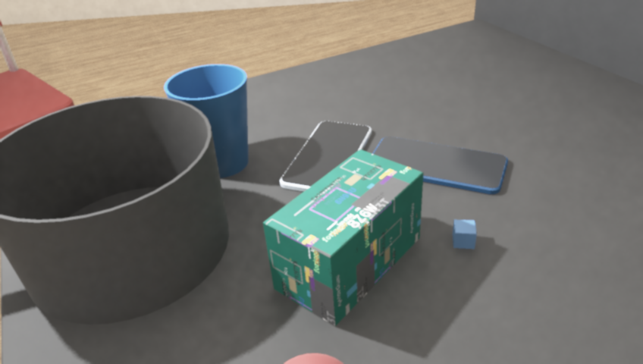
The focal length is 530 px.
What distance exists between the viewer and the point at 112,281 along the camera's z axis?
1.393 feet

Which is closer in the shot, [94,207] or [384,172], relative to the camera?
[384,172]

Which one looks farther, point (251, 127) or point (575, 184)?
point (251, 127)

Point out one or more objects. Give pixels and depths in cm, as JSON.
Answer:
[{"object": "cube", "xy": [464, 233], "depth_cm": 48.8}, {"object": "phone", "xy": [447, 164], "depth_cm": 59.8}, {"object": "box", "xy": [344, 233], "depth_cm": 40.8}, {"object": "pot", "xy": [105, 174], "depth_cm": 58.1}]

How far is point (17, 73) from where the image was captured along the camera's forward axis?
1.742 meters

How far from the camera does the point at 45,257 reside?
406mm

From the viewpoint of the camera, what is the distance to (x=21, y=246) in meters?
0.405

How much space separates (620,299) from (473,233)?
12.8cm

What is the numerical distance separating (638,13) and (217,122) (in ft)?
1.889

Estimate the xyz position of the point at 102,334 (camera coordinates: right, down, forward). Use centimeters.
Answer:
(-18.1, 12.6, 44.3)

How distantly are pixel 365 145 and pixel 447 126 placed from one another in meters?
0.114

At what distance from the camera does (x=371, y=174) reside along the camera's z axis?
469mm

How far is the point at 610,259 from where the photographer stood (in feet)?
1.559

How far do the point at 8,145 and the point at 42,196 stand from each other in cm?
6.6

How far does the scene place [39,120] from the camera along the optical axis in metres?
0.515

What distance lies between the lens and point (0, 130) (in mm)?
1429

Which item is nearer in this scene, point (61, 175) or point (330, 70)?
point (61, 175)

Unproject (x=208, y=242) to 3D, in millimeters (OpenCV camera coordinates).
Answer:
(-101, 54, 476)
